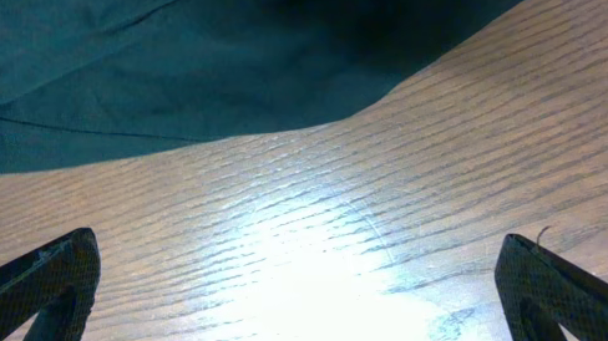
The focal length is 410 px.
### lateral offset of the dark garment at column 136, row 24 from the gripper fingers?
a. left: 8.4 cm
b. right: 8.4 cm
a.

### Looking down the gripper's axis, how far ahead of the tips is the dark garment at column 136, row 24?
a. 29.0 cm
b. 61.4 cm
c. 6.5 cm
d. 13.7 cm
d.

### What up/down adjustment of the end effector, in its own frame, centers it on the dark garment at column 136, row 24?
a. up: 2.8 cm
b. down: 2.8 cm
a.

